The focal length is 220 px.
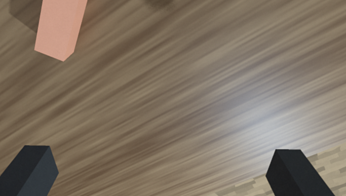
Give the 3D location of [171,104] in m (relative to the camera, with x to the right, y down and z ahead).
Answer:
(-0.001, 0.005, 0.165)

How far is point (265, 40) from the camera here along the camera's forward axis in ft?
0.473

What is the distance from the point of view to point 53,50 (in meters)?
0.122

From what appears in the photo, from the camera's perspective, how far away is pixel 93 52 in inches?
5.57

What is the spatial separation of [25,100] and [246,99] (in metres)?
0.166

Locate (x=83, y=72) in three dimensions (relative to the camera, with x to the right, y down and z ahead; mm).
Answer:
(-62, -18, 148)

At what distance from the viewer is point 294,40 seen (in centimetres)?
14.5

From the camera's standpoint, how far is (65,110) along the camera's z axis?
162 mm

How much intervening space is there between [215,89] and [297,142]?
9.3 centimetres

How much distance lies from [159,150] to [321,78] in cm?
13.5

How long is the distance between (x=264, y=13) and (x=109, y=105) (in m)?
0.122

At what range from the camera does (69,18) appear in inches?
4.48

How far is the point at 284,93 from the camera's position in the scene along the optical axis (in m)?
0.165

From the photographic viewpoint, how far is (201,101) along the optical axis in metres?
0.165
